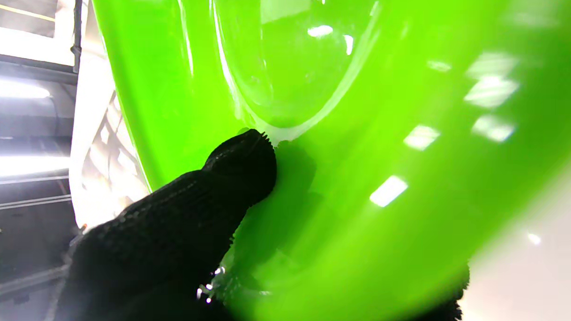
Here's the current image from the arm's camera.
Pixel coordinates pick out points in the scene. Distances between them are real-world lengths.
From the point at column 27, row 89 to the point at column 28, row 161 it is 0.68 meters.
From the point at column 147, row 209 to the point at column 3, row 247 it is 3.15 meters.
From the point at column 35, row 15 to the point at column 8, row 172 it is 1.40 meters.
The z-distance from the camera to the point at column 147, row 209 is 0.06 meters.
